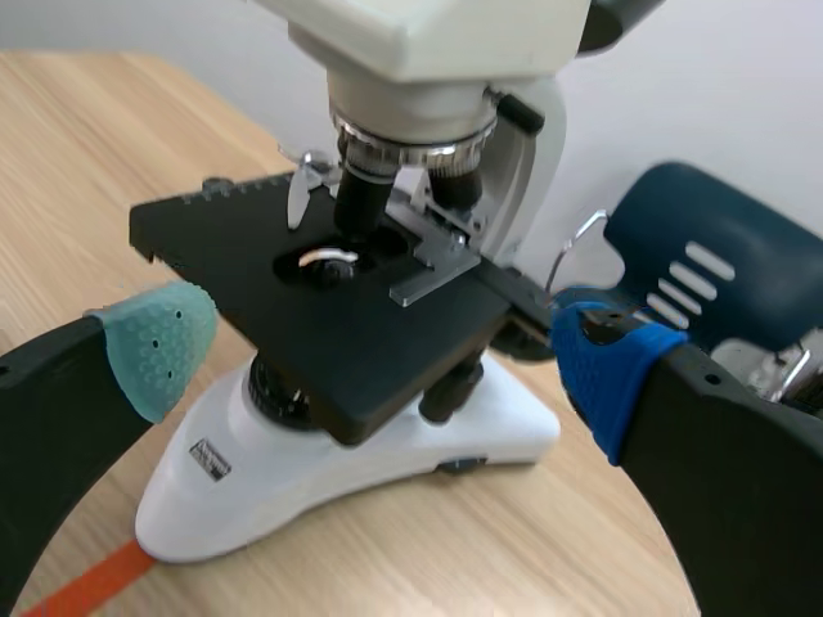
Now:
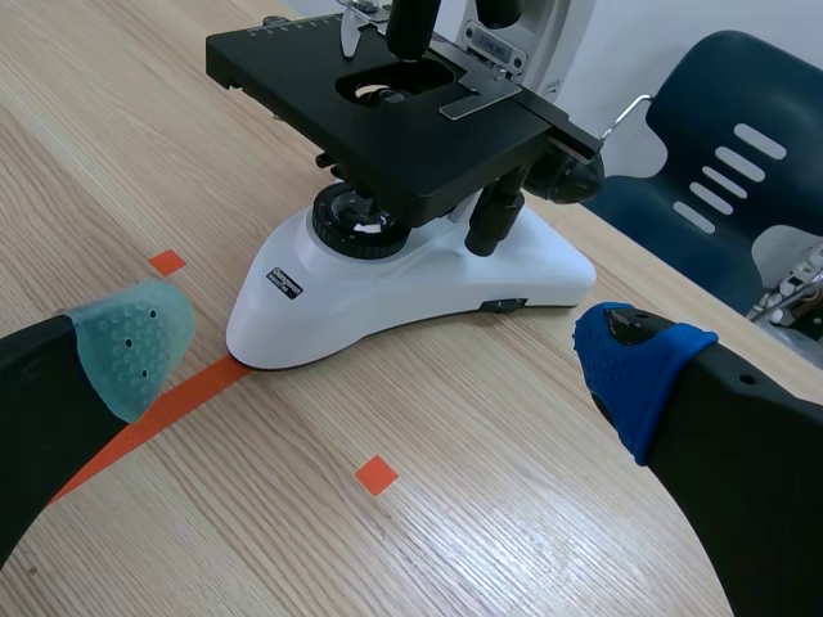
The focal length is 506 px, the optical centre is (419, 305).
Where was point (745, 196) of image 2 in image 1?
[699, 312]
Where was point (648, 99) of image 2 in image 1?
[605, 218]
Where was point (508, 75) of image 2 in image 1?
[467, 239]
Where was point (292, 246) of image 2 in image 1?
[223, 413]
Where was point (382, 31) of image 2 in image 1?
[333, 194]
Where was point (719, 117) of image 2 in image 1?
[671, 237]
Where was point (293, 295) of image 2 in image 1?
[219, 475]
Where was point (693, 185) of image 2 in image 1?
[650, 298]
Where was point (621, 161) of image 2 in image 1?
[581, 272]
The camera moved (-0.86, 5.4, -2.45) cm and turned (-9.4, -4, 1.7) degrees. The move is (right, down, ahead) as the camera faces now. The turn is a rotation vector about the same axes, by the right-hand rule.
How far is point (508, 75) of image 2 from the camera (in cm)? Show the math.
Match in image 1: (467, 239)
Lens distortion: small
With the camera's turn undone = (467, 239) rotated by (9.4, 4, -1.7) degrees = (502, 149)
Shift in y = 149 - 75 = 74 px
Pixels from centre = 149 - 305 = -156 px
Depth = (focal length × move down - pixels from centre × move ahead) / shift = (506 × 5.4 - (-156) × (-2.45)) / 74 = (2732.4 - 382.2) / 74 = 2350.2 / 74 = 31.8 cm
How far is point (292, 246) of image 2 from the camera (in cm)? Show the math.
Match in image 1: (223, 413)
Lens distortion: small
With the camera's turn undone = (223, 413) rotated by (9.4, 4, -1.7) degrees = (268, 332)
Shift in y = 332 - 246 = 86 px
Pixels from centre = 332 - 305 = 27 px
Depth = (focal length × move down - pixels from centre × move ahead) / shift = (506 × 5.4 - 27 × (-2.45)) / 86 = (2732.4 - (-66.15)) / 86 = 2798.55 / 86 = 32.5 cm
